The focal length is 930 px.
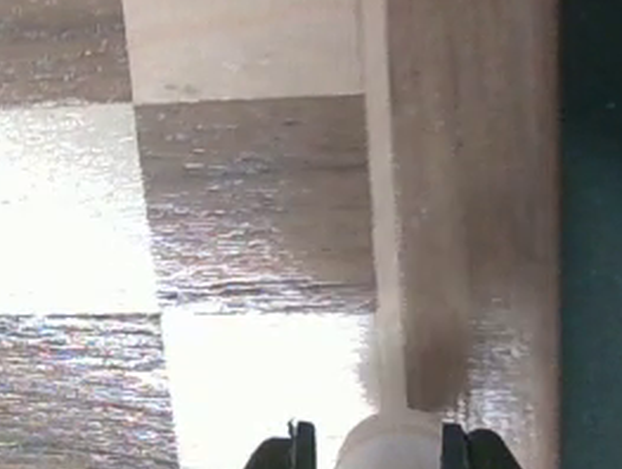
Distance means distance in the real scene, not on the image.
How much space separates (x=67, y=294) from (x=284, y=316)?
0.03 meters

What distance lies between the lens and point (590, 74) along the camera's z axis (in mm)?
136

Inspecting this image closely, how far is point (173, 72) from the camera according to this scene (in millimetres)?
120

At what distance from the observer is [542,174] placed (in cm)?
11.6

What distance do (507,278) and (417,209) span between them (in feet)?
0.05

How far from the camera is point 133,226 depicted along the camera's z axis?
0.419 ft

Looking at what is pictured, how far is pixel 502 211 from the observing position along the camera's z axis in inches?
4.67

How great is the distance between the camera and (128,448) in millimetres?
139

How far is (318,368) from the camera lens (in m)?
0.13

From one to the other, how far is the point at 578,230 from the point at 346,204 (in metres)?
0.04

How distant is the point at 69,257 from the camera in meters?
0.13

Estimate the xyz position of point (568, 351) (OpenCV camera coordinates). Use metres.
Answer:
(0.042, 0.019, 0.150)

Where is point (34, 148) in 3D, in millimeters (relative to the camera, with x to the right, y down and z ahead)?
(-37, -12, 126)

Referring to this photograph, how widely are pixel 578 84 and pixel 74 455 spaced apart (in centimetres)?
9.3

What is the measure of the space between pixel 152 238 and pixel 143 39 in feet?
0.09

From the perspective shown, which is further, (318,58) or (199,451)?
(199,451)

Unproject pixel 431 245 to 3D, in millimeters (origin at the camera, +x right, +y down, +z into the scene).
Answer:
(16, 1, 122)

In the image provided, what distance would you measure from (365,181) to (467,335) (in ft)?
0.08

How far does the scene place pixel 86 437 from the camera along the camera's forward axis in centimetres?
14.0
